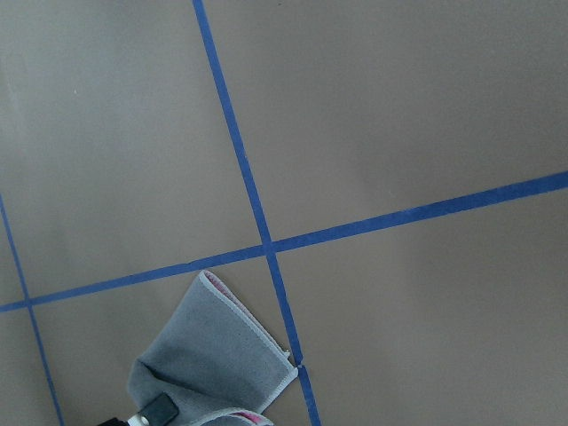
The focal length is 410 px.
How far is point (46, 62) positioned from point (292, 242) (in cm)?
36.5

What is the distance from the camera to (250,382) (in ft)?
1.248

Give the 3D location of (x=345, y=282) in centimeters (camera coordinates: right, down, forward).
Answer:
(5.0, 5.6, 32.7)

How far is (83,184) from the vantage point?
46.5 cm

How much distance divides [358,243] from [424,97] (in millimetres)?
117

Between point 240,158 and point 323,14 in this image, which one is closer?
point 323,14

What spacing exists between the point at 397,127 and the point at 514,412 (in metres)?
0.214

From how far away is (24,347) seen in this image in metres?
0.566

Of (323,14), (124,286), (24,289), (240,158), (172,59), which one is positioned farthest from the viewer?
(24,289)

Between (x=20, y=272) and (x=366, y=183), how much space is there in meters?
0.487

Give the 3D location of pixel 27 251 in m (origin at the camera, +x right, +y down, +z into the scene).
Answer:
(-0.332, 0.051, 0.534)

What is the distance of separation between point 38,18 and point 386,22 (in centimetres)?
40.5

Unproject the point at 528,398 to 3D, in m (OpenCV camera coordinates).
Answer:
(0.166, 0.126, 0.277)

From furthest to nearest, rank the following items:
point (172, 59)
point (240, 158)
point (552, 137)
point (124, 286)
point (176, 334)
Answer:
point (124, 286) > point (176, 334) > point (172, 59) > point (240, 158) > point (552, 137)

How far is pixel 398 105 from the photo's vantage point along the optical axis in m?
0.294

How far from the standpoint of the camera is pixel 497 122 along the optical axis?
0.266m

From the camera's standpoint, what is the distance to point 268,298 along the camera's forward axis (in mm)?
363

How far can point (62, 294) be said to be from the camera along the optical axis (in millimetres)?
510

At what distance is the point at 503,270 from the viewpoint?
0.274m

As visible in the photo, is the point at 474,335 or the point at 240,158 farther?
the point at 240,158

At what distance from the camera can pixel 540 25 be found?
0.816 feet

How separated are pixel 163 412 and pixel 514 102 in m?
0.359

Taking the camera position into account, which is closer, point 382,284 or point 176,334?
point 382,284
